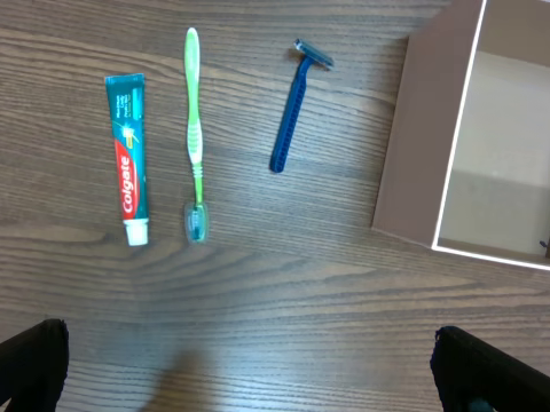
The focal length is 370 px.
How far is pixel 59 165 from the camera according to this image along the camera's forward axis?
0.31 meters

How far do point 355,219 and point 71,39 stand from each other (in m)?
0.30

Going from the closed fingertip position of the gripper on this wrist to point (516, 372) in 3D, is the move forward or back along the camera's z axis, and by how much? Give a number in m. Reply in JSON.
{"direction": "back", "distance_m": 0.024}

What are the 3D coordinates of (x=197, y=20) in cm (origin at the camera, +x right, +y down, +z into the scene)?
(-6.8, -16.4, 32.3)

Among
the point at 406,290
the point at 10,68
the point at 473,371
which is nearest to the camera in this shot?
the point at 473,371

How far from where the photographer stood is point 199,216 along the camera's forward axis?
1.040 feet

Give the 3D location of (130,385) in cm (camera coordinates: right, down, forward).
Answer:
(-13.4, 16.6, 33.4)

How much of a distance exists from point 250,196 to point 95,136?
0.14 meters

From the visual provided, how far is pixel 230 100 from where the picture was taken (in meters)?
0.33

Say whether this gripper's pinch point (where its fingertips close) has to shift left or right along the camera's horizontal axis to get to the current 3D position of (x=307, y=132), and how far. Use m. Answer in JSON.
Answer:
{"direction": "right", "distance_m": 0.036}

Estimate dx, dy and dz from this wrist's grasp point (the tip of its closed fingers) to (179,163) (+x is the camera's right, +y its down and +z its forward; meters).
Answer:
(-0.079, -0.072, 0.233)

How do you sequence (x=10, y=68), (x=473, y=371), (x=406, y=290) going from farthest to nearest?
(x=406, y=290) → (x=10, y=68) → (x=473, y=371)

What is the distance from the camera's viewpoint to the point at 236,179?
33.7cm

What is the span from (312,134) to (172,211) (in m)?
0.14

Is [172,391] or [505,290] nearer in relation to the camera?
[172,391]

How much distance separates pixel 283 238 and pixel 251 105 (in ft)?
0.41

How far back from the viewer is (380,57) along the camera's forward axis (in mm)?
349

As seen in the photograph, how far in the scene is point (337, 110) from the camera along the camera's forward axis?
34.6cm

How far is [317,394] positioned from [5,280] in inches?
12.07

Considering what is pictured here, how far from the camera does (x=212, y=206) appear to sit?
1.099ft

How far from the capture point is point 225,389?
0.35m

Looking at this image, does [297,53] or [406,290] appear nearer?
[297,53]

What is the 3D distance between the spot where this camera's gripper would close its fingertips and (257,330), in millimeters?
267

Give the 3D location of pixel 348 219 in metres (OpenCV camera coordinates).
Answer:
(0.069, 0.012, 0.354)

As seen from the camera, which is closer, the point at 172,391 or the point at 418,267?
the point at 172,391

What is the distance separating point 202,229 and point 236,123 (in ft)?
0.33

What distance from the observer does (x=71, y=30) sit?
1.009ft
